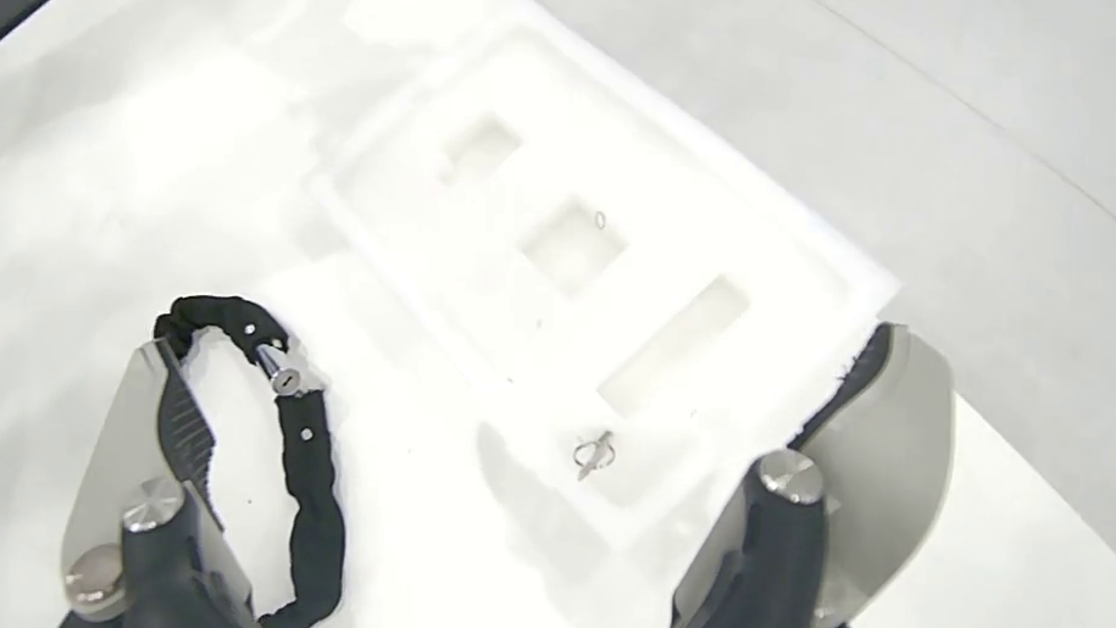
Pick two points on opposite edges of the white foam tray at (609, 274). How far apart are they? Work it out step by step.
Actual size ~ 20.8 cm
Edge pixels: (475, 388), (711, 134)
Size in pixels = sqrt((711 - 475)**2 + (388 - 134)**2) = 347 px
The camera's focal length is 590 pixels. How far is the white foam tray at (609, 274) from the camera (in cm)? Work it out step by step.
Distance = focal length * actual size / size in pixels = 590 * 20.8 / 347 = 35.4 cm
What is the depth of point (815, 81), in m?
1.055
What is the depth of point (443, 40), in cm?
45.1
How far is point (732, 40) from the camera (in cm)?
111.9
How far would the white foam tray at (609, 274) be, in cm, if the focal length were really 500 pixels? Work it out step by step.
Distance = focal length * actual size / size in pixels = 500 * 20.8 / 347 = 30.0 cm
